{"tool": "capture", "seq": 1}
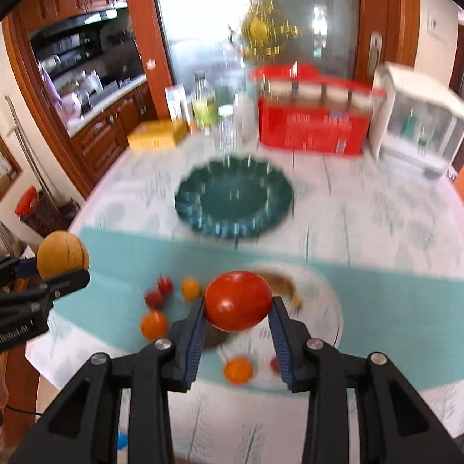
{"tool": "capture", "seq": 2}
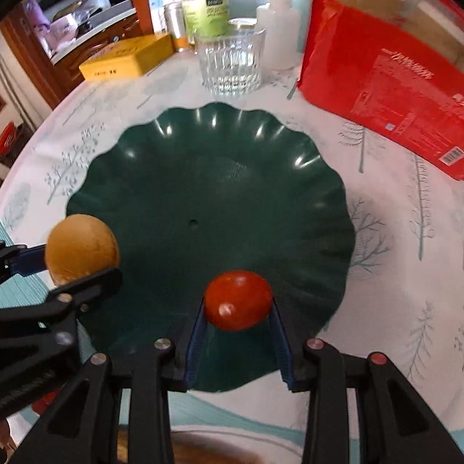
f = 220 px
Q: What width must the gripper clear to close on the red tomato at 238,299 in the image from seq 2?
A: 3.5 cm
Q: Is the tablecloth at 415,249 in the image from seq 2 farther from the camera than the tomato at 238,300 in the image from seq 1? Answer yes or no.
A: Yes
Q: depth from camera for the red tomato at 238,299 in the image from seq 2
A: 10.0 cm
